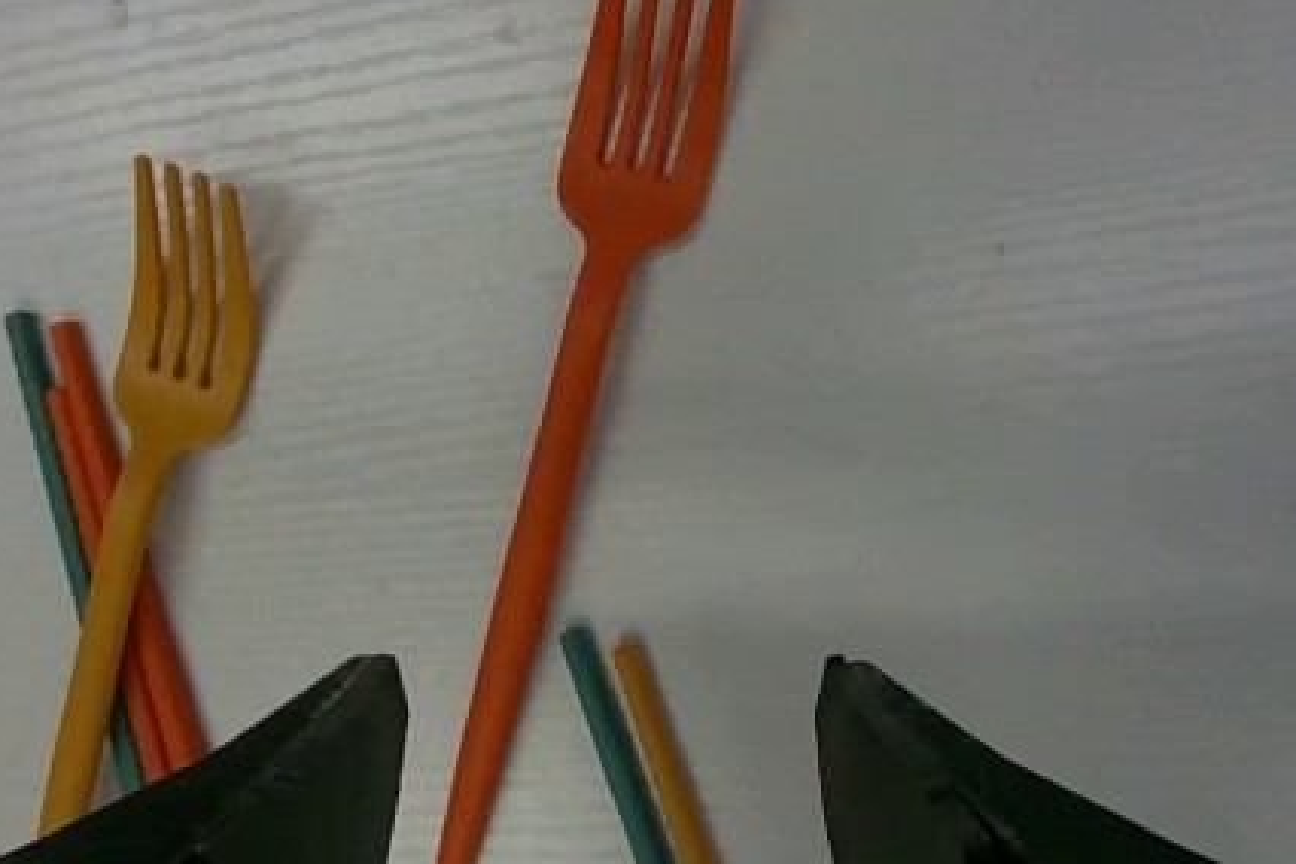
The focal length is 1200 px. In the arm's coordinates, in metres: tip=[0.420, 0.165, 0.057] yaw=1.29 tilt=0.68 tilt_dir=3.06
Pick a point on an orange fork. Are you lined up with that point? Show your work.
Orange fork: at (646, 141)
Going straight down, the gripper lands at: (657, 587)
Gap right in the image ~ -0.002 m
Gap up in the image ~ 0.070 m
Image right, in the arm's axes = (cos(yaw), sin(yaw)) = (cos(1.29), sin(1.29)) = (0.277, 0.961)
Image up, in the arm's axes = (-sin(yaw), cos(yaw)) = (-0.961, 0.277)
Move = gap right * image right + gap up * image up = -0.002 * (0.277, 0.961) + 0.070 * (-0.961, 0.277) = (-0.068, 0.017) m
Target = tip + move = (0.420, 0.165) + (-0.068, 0.017) = (0.352, 0.182) m
Length of the move = sqrt((-0.068)**2 + 0.017**2) = 0.070 m
Lined up (within 0.02 m)? 0.070 >= 0.02, so no
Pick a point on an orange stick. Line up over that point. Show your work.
Orange stick: at (138, 698)
Going straight down, the gripper lands at: (657, 587)
Gap right in the image ~ -0.094 m
Gap up in the image ~ -0.022 m
Image right, in the arm's axes = (cos(yaw), sin(yaw)) = (cos(1.29), sin(1.29)) = (0.277, 0.961)
Image up, in the arm's axes = (-sin(yaw), cos(yaw)) = (-0.961, 0.277)
Move = gap right * image right + gap up * image up = -0.094 * (0.277, 0.961) + (-0.022) * (-0.961, 0.277) = (-0.005, -0.096) m
Target = tip + move = (0.420, 0.165) + (-0.005, -0.096) = (0.415, 0.069) m
Length of the move = sqrt((-0.005)**2 + (-0.096)**2) = 0.096 m
Lined up to begin with (within 0.02 m)? 0.096 >= 0.02, so no
